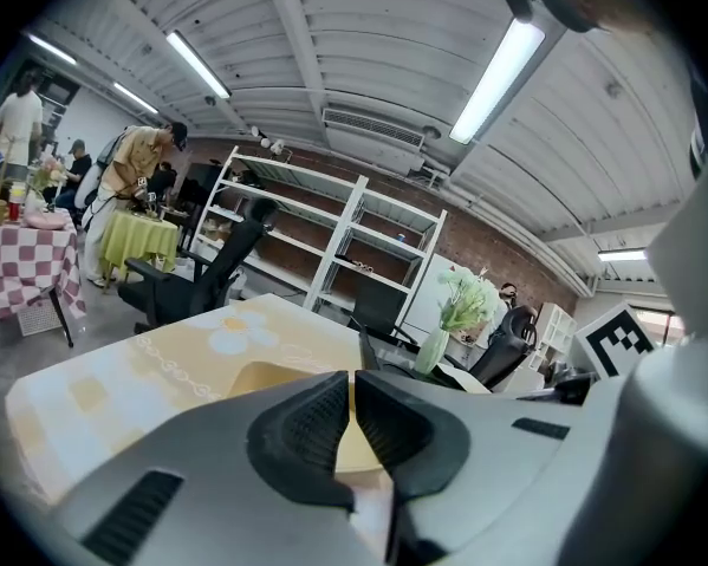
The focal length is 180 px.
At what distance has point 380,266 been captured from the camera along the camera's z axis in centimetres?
248.4

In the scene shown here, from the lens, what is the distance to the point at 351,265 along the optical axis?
6.129 feet

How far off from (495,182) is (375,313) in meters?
2.448

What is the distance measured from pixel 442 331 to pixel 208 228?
292.5 centimetres

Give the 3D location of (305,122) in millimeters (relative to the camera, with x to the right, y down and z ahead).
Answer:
(-772, -2619, 2272)

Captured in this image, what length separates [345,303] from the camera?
1.953 m

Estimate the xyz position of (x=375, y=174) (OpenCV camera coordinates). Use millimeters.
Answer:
(327, -1658, 2473)

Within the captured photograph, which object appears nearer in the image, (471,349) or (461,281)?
(461,281)

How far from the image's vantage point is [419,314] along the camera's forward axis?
189.9 cm

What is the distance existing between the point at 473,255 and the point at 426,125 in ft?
6.318

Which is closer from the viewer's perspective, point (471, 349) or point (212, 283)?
point (212, 283)

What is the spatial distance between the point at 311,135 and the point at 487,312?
3.471 m

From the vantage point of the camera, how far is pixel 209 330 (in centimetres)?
23.6

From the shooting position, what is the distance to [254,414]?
0.058 m

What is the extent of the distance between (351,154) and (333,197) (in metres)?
0.731

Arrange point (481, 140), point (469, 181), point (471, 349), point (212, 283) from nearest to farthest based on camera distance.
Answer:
point (212, 283)
point (481, 140)
point (471, 349)
point (469, 181)

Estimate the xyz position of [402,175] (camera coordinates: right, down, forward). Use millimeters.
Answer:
(707, -1567, 2334)

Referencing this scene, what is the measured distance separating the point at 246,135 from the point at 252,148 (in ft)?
1.232

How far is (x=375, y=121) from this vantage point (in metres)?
1.646

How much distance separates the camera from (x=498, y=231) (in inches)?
93.74

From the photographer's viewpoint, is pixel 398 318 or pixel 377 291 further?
pixel 398 318

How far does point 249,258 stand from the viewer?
2069 mm

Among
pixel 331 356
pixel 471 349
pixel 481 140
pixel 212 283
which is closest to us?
pixel 331 356
